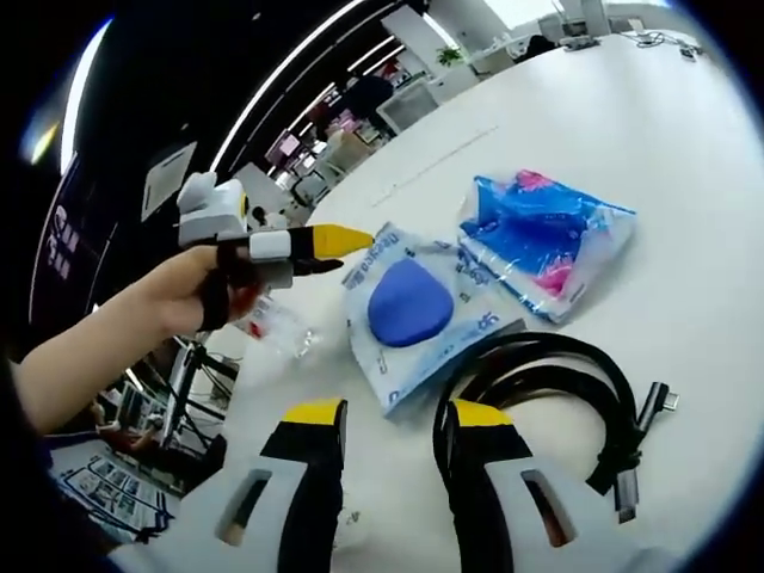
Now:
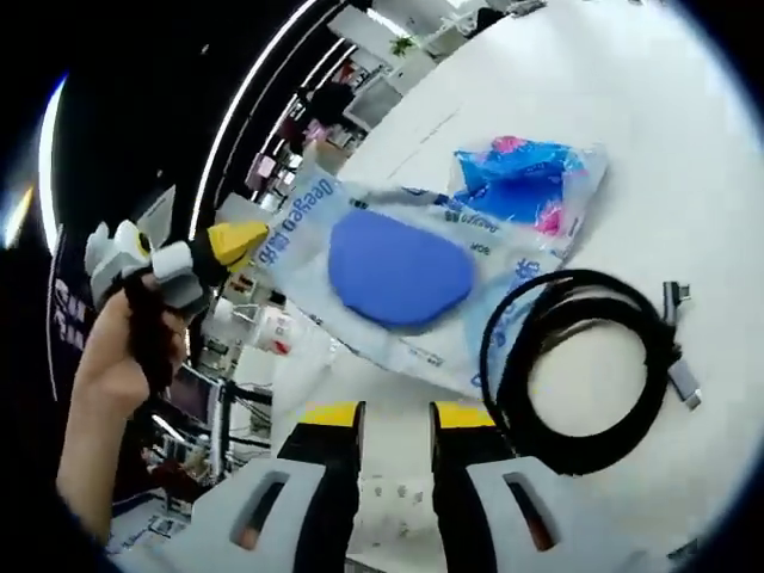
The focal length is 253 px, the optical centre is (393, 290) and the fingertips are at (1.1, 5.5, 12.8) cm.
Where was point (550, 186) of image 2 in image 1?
[566, 240]
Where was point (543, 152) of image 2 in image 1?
[569, 200]
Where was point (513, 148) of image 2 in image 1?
[537, 186]
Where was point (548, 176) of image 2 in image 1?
[567, 229]
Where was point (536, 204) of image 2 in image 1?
[545, 254]
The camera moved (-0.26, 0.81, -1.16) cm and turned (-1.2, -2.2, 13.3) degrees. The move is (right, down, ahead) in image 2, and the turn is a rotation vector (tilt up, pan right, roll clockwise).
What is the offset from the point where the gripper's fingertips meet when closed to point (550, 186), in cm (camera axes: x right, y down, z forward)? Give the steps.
In image 1: (566, 240)
Lens distortion: too large to triangulate
Estimated depth ≈ 14.6 cm
Right of the camera ≈ 11.4 cm
Down from the camera ≈ -7.6 cm
Offset = (right, down, depth) - fingertips = (11.4, -7.6, 14.6) - (1.1, 5.5, 12.8) = (10.3, -13.1, 1.8) cm
Is that point where the fingertips would close? no
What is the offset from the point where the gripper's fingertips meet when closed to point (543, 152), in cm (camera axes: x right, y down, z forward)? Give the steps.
In image 1: (569, 200)
Lens distortion: too large to triangulate
Estimated depth ≈ 15.1 cm
Right of the camera ≈ 11.8 cm
Down from the camera ≈ -11.0 cm
Offset = (right, down, depth) - fingertips = (11.8, -11.0, 15.1) - (1.1, 5.5, 12.8) = (10.7, -16.5, 2.3) cm
Is that point where the fingertips would close? no
